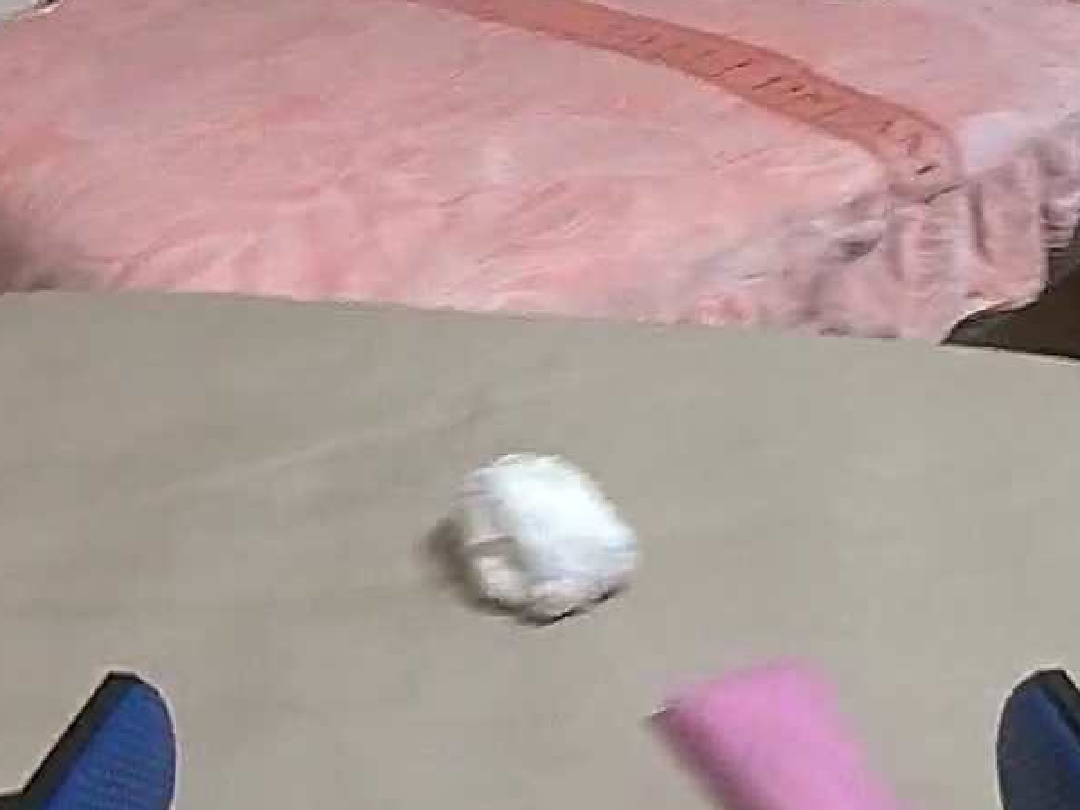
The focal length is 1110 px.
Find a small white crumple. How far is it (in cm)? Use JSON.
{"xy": [544, 544], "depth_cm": 33.3}
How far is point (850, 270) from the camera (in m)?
0.921
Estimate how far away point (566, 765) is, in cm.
30.3
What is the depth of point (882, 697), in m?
0.327
